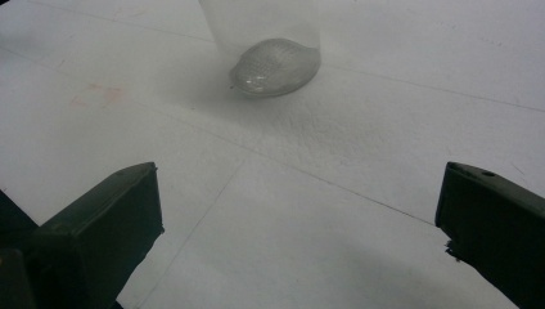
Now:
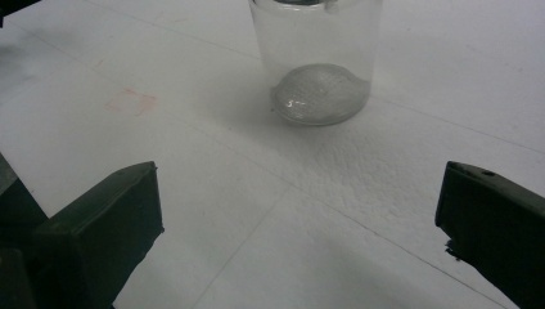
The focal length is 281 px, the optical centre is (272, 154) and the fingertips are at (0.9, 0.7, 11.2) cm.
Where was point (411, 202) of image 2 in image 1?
[360, 152]
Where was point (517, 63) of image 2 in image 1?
[451, 21]
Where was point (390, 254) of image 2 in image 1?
[341, 198]
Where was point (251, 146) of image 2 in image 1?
[213, 121]
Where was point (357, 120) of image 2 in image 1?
[310, 86]
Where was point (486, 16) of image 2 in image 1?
out of view
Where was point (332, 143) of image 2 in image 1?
[287, 110]
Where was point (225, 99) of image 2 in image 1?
[187, 83]
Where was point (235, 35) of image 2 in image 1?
[193, 22]
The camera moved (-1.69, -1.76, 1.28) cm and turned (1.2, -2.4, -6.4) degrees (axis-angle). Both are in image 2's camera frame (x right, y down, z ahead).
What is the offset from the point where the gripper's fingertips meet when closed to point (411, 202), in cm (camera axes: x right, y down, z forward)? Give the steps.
Same point in image 1: (360, 152)
Lens distortion: small
Without the rotation = (360, 152) rotated by (-1.2, 2.4, 6.4) degrees = (372, 169)
Parallax in x = 372 - 411 = -39 px
Pixels from centre = 372 - 272 = 100 px
Depth = (focal length * move right - pixels from centre * move ahead) / parallax = (281 * (-1.69) - 100 * 1.28) / (-39) = (-474.89 - 128) / (-39) = -602.89 / (-39) = 15.5 cm
Right of the camera = (x - centre x) * depth / focal length = (411 - 272) * 15.5 / 281 = 7.7 cm
Down from the camera = (y - centre y) * depth / focal length = (202 - 154) * 15.5 / 281 = 2.6 cm
Offset = (right, down, depth) - fingertips = (7.7, 2.6, 15.5) - (0.9, 0.7, 11.2) = (6.8, 1.9, 4.3) cm
Between the fingers? no
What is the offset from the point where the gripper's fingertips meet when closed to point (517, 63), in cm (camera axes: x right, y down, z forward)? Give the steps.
Same point in image 1: (451, 21)
Lens distortion: small
Without the rotation = (451, 21) rotated by (-1.2, 2.4, 6.4) degrees = (480, 46)
Parallax in x = 480 - 517 = -37 px
Pixels from centre = 480 - 272 = 208 px
Depth = (focal length * move right - pixels from centre * move ahead) / parallax = (281 * (-1.69) - 208 * 1.28) / (-37) = (-474.89 - 266.24) / (-37) = -741.13 / (-37) = 20.0 cm
Right of the camera ~ 17.7 cm
Down from the camera ~ -6.5 cm
Offset = (right, down, depth) - fingertips = (17.7, -6.5, 20.0) - (0.9, 0.7, 11.2) = (16.8, -7.2, 8.8) cm
Between the fingers? no
